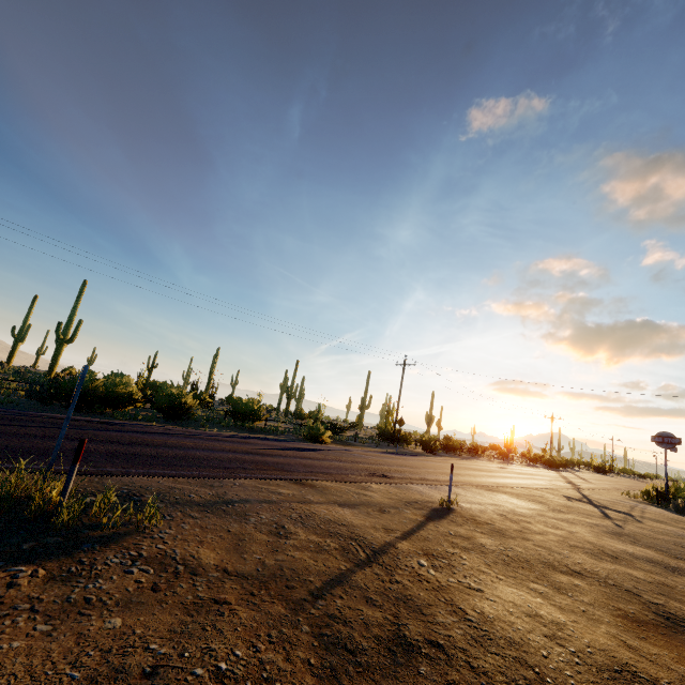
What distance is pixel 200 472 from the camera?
7.32 meters

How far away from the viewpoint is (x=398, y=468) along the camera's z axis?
48.3 feet

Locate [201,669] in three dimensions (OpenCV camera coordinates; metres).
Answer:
(-0.96, 2.24, 2.34)

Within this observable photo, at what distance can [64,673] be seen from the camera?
6.95 feet

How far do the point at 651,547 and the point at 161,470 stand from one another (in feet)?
41.9

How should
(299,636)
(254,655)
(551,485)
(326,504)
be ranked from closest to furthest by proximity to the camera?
(254,655) → (299,636) → (326,504) → (551,485)

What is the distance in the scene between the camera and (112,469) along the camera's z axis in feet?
20.7

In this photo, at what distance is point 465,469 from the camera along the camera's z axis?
66.8 ft

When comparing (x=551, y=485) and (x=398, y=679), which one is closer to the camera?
(x=398, y=679)

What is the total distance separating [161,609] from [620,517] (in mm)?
16860

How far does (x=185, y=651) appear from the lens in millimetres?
2480

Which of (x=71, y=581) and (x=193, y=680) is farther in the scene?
(x=71, y=581)

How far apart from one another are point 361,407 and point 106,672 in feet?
164

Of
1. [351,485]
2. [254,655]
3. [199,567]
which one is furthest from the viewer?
[351,485]

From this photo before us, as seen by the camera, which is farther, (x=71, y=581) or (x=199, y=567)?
(x=199, y=567)

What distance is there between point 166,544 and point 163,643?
5.28ft

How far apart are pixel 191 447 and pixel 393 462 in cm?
976

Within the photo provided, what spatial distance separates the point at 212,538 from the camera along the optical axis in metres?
4.38

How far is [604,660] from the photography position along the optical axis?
138 inches

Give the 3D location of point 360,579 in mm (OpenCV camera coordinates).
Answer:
(212, 2844, 4109)

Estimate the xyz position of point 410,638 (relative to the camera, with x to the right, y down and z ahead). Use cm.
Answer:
(63, 273, 316)

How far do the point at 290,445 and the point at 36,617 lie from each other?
1342 cm

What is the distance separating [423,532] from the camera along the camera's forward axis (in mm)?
6504
